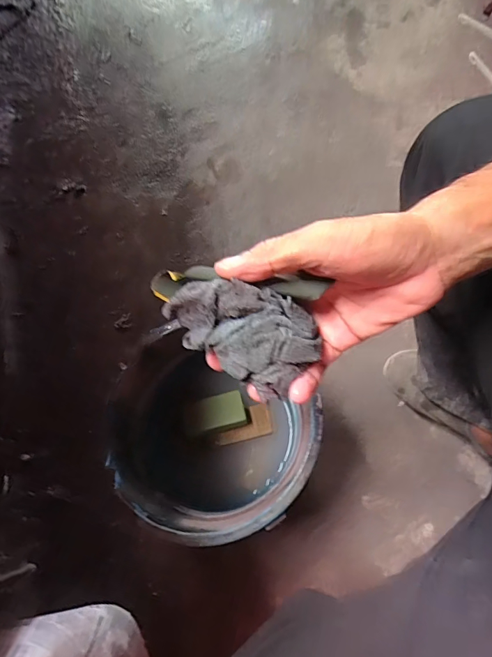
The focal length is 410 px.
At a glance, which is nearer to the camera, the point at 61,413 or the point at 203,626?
the point at 203,626

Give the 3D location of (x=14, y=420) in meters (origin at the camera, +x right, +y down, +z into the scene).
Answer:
(-0.412, 0.163, 0.728)

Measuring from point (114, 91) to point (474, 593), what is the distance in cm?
105.2

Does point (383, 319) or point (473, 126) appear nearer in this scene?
point (383, 319)

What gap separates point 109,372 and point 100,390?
0.117ft

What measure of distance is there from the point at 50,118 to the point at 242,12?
1.580 ft

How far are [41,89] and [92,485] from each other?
0.844m

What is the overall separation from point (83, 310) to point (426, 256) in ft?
2.222

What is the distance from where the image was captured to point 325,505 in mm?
663

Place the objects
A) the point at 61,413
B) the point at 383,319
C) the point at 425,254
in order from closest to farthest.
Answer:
the point at 425,254
the point at 383,319
the point at 61,413

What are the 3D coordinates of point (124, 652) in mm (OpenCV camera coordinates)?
(-149, 397, 500)

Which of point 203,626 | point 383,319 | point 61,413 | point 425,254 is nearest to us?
point 425,254

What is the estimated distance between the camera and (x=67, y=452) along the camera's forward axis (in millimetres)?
712

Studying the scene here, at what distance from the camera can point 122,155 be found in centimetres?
87.2

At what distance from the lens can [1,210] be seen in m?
0.844

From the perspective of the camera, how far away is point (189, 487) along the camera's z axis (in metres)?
0.602

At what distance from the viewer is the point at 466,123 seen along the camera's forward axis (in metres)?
0.349

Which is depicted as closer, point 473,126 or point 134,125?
point 473,126

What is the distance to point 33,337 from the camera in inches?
30.21

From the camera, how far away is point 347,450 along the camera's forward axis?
0.677m

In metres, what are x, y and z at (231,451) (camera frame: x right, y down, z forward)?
(-0.022, 0.185, 0.617)

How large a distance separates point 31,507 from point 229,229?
60.3 centimetres

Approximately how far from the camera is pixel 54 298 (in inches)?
31.10
